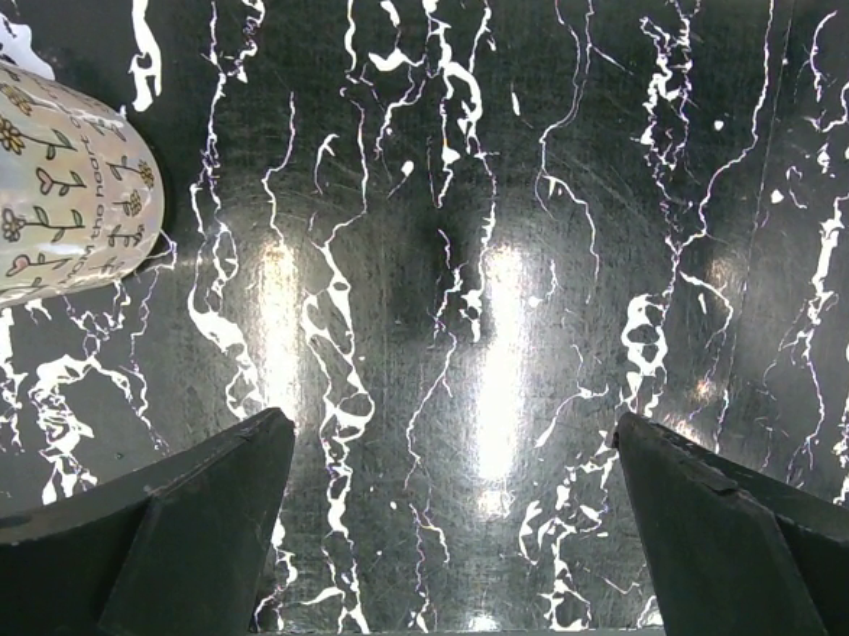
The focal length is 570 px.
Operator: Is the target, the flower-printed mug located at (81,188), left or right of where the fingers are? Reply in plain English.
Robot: The flower-printed mug located at (81,188) lies to the gripper's left.
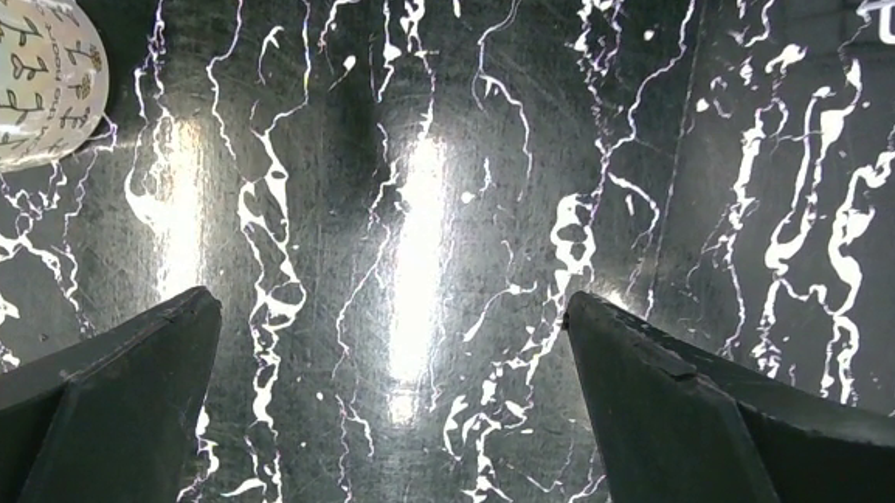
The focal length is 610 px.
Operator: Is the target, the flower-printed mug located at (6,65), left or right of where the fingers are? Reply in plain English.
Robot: The flower-printed mug located at (6,65) lies to the gripper's left.
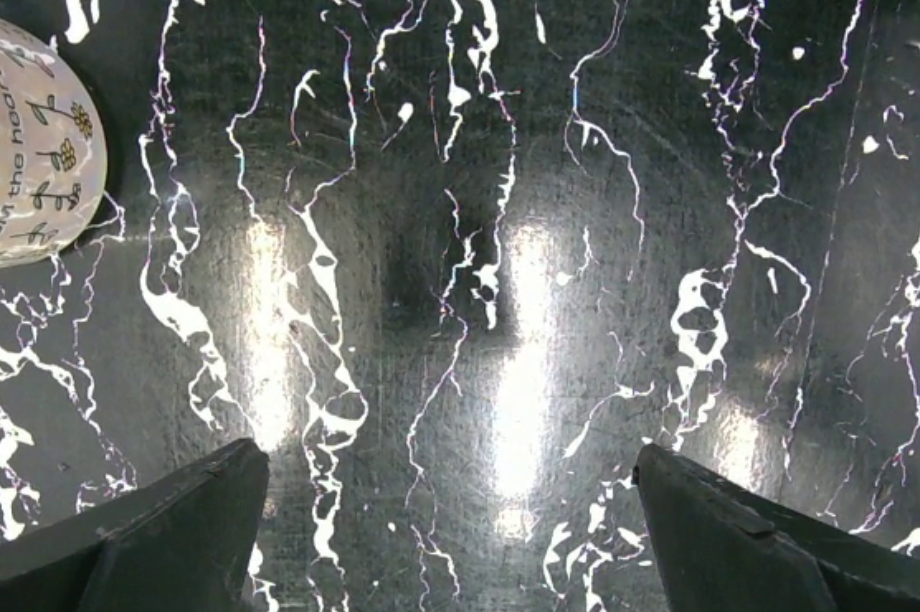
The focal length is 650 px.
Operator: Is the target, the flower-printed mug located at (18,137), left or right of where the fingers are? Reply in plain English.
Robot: The flower-printed mug located at (18,137) lies to the gripper's left.
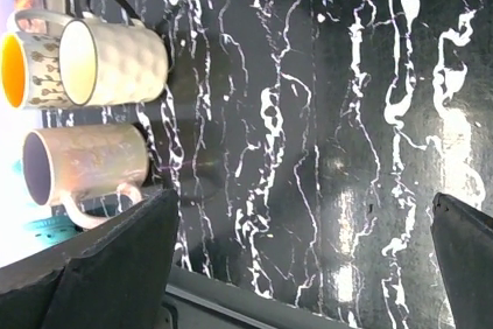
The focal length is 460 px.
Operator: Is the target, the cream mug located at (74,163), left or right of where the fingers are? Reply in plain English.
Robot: The cream mug located at (74,163) lies to the gripper's left.
